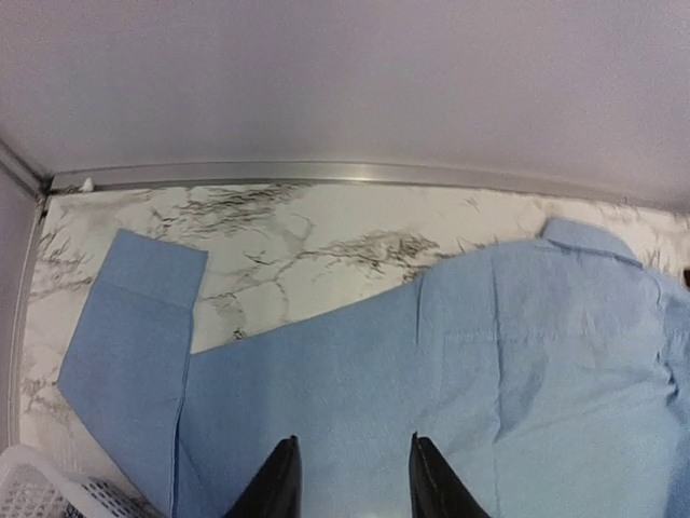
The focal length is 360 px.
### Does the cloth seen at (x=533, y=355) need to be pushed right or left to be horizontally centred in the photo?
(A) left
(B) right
(A)

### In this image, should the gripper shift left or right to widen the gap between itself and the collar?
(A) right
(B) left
(B)

